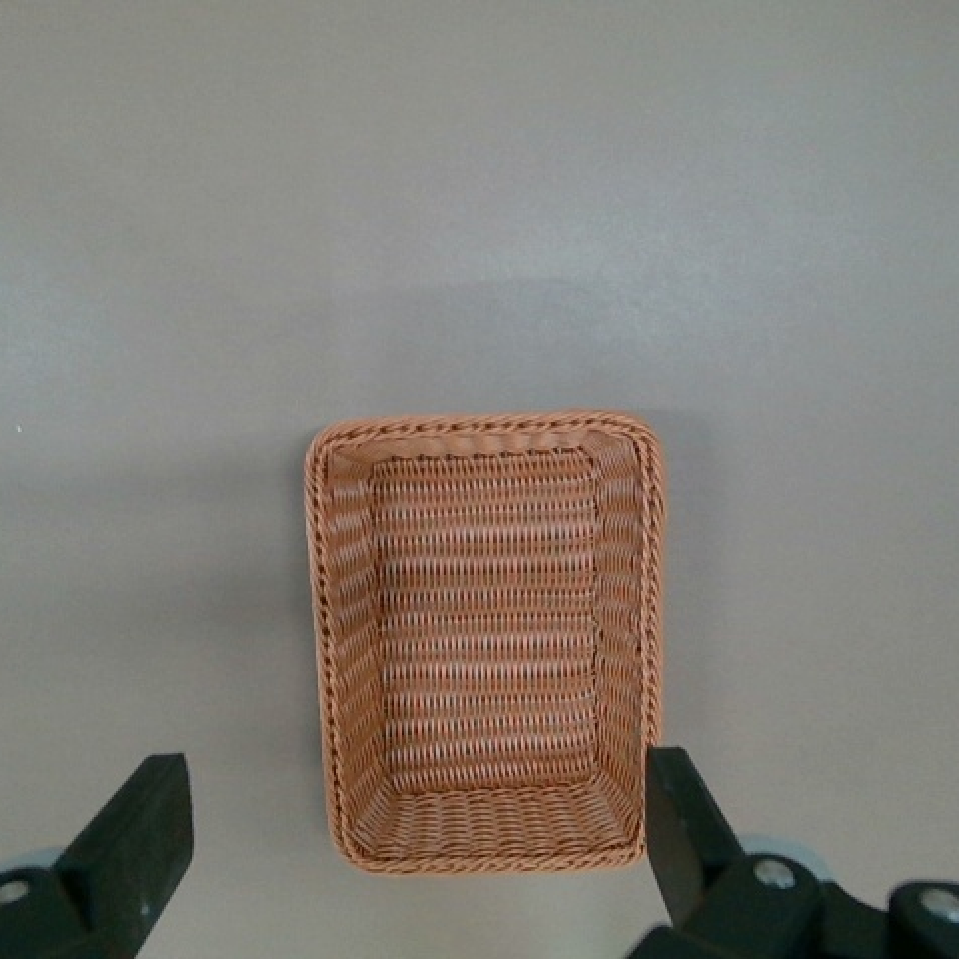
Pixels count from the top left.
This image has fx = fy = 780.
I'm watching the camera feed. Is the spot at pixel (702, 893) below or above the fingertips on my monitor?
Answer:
below
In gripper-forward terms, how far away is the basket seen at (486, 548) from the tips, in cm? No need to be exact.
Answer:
42 cm
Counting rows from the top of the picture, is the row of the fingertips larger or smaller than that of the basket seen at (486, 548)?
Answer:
larger
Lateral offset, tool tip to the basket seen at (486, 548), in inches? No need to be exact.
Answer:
1 in right
